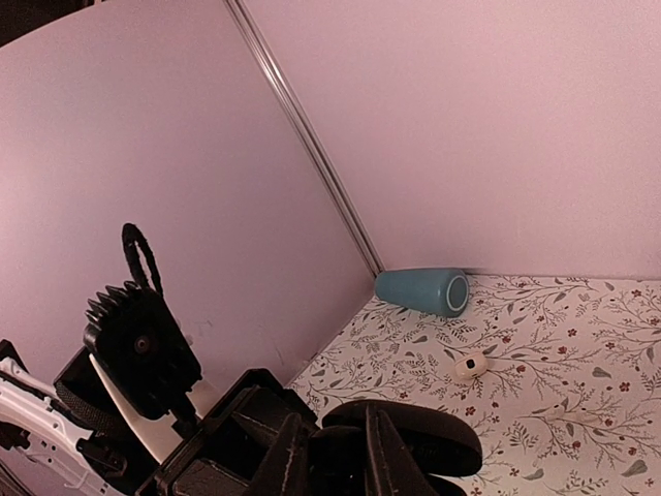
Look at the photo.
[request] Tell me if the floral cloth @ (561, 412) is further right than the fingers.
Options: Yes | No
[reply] Yes
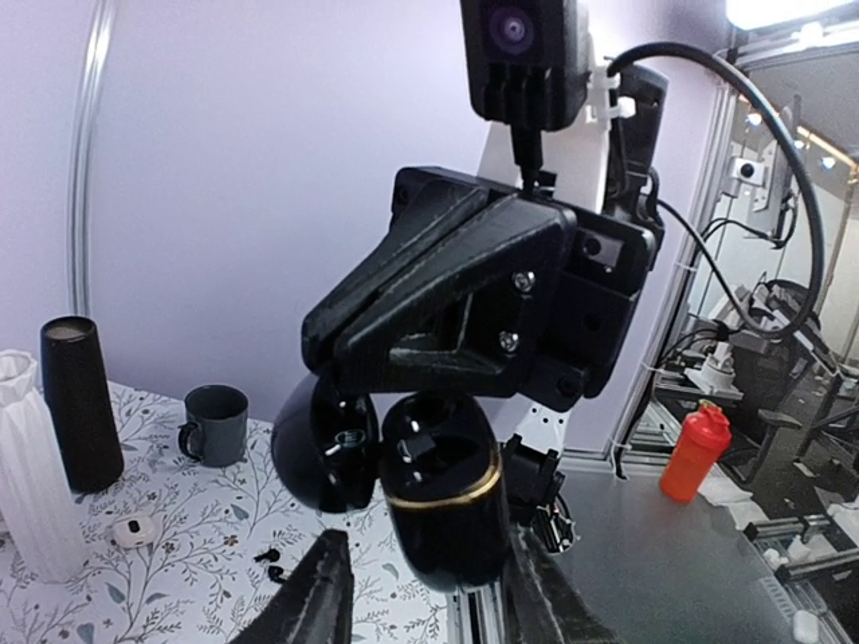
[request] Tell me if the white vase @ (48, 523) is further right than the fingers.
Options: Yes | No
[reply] No
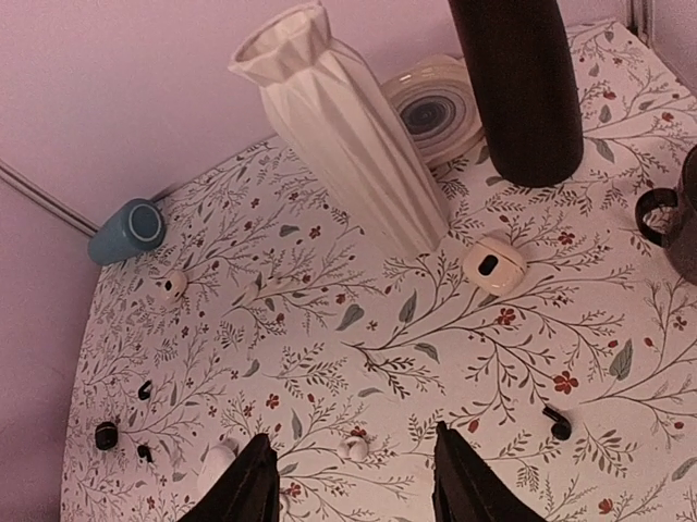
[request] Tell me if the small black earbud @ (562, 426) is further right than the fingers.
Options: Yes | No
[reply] Yes
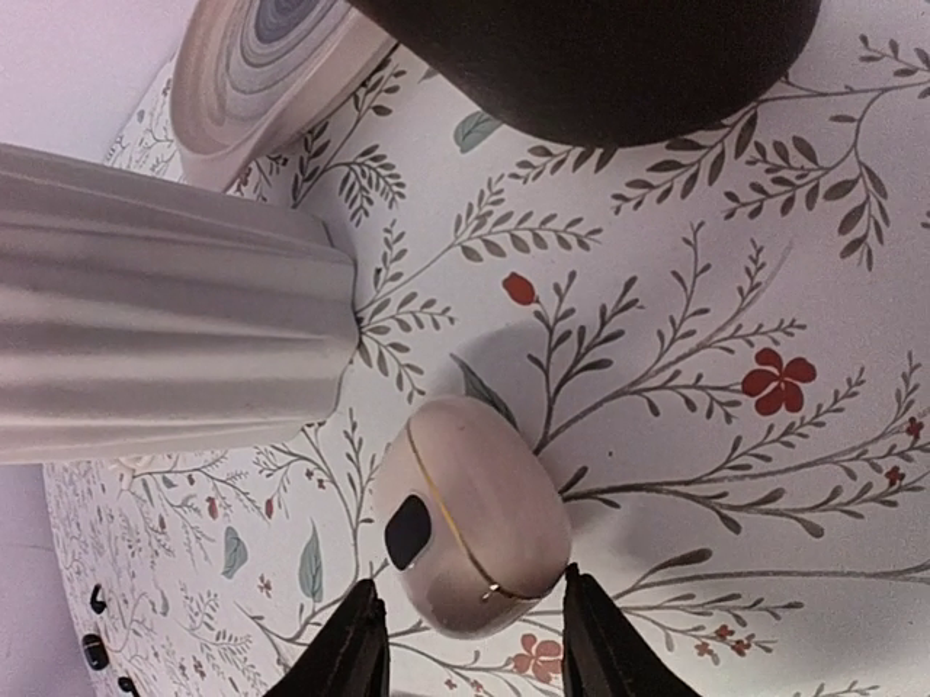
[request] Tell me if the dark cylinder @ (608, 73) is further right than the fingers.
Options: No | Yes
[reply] Yes
